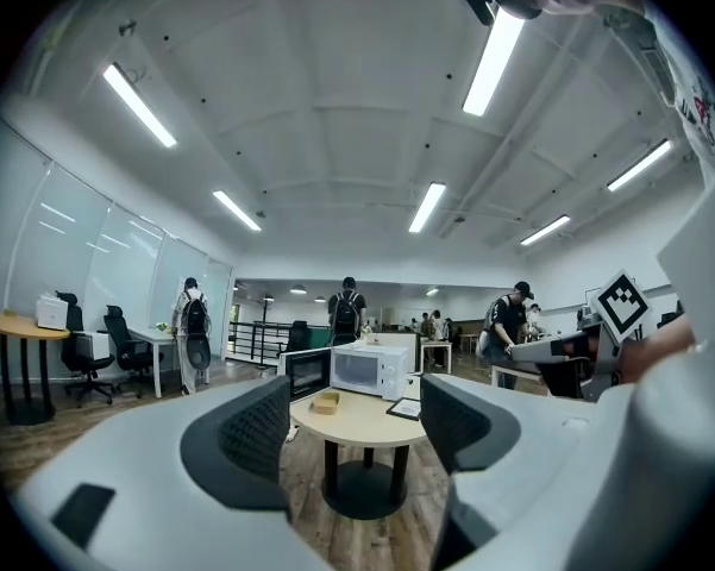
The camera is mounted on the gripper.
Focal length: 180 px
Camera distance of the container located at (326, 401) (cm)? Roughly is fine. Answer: Approximately 84 cm.
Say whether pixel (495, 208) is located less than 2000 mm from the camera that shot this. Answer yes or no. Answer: No.
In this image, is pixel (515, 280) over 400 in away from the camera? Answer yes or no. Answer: No.
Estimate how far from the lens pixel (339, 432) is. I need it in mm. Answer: Approximately 561 mm.
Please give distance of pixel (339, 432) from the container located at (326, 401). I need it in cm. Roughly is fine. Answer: Approximately 30 cm.
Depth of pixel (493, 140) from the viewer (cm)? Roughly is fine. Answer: Approximately 193 cm.
